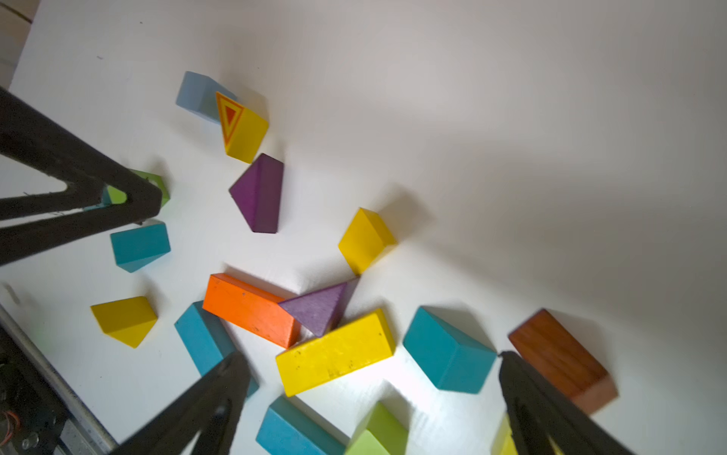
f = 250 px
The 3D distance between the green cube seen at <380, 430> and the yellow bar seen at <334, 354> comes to 5.2 cm.
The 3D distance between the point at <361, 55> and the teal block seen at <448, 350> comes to 21.8 cm.
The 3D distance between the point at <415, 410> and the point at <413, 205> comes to 13.7 cm.
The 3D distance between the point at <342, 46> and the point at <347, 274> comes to 18.0 cm.
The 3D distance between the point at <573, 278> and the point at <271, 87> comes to 27.5 cm.
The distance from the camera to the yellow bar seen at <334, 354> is 18.5 cm.
